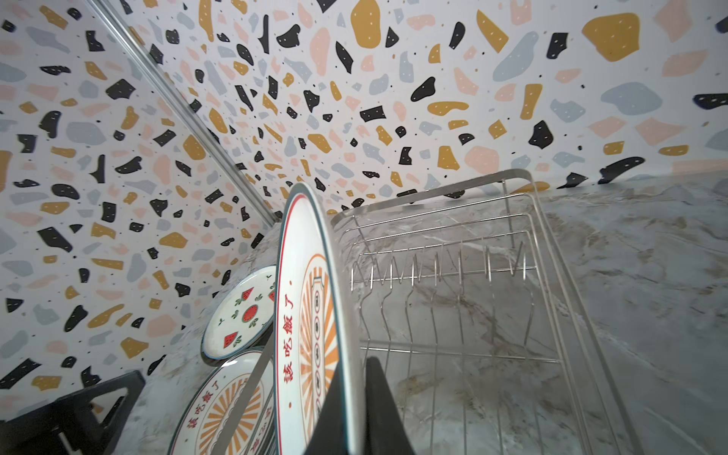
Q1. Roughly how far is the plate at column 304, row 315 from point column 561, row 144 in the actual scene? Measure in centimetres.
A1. Roughly 46.0 centimetres.

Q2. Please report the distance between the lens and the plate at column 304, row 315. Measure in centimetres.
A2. Roughly 17.3 centimetres.

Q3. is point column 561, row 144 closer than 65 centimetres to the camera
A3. Yes.

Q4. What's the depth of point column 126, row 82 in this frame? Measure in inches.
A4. Roughly 25.1 inches.

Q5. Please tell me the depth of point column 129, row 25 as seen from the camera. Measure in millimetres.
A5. Roughly 616 millimetres.

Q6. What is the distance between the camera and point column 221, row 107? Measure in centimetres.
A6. Roughly 67.0 centimetres.

